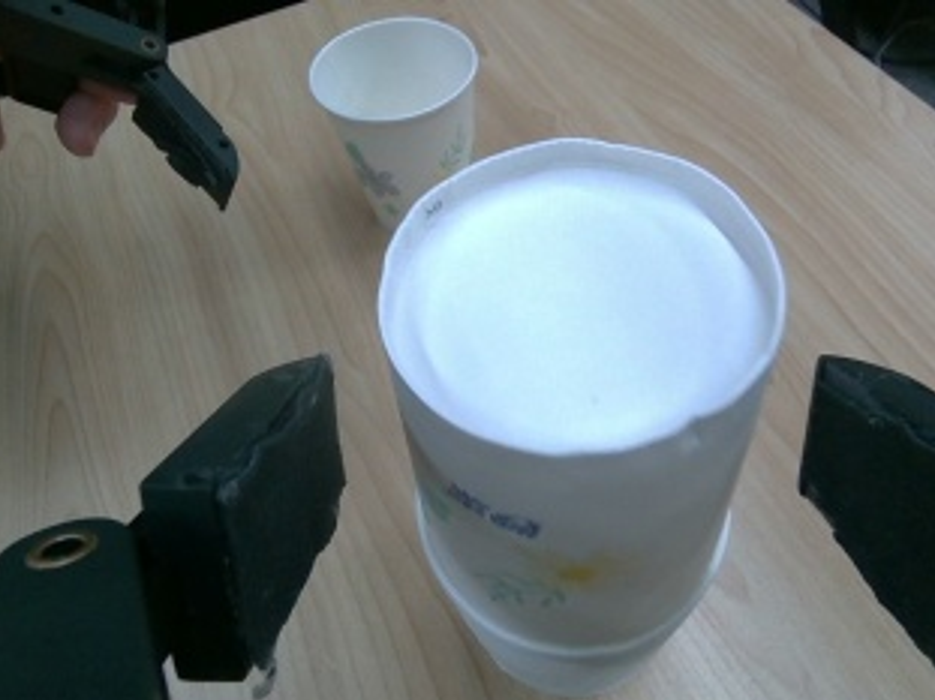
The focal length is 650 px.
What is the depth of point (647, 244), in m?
0.094
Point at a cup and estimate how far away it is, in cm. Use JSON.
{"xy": [395, 70], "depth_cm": 30.8}
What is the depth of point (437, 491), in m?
0.100
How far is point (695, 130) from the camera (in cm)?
36.0
